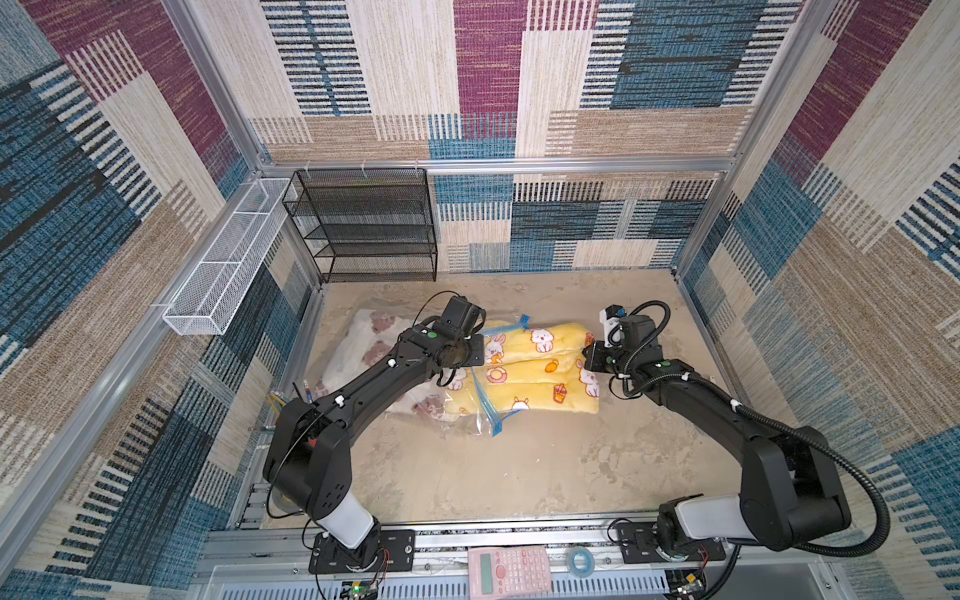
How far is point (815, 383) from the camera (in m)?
0.761
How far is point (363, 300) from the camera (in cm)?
116.0
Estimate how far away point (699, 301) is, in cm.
116.8
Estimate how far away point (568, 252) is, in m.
1.219
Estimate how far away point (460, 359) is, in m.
0.715
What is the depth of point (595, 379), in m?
0.880
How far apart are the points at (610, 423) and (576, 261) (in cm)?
54.3
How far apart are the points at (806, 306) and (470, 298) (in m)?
0.804
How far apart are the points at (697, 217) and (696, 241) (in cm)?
8.0
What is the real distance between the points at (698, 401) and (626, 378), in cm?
13.9
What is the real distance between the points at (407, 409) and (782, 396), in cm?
85.6
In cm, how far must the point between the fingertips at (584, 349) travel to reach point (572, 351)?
3.0
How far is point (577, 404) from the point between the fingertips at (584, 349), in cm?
13.0
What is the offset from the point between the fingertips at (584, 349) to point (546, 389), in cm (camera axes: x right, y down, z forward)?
-9.5, 9.1, -2.2
